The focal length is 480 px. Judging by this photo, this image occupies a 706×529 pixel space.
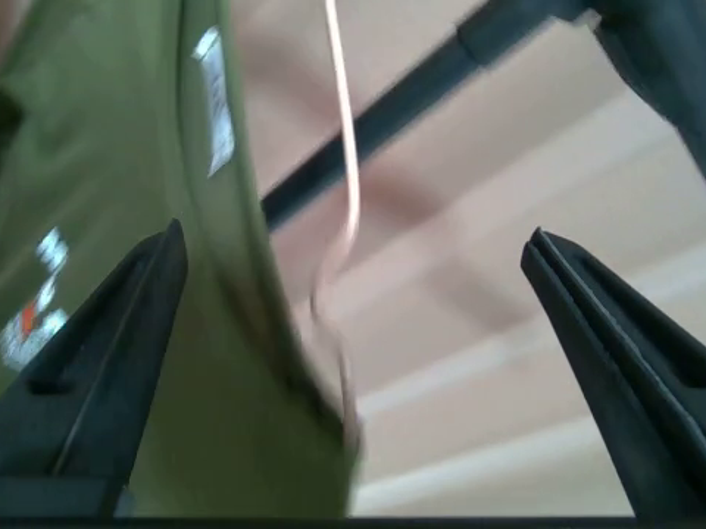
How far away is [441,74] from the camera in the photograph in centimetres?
19.7

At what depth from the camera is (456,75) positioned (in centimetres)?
19.6

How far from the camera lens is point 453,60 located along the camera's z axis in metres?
0.193

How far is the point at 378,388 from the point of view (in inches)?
28.30

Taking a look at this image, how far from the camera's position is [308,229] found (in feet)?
1.831
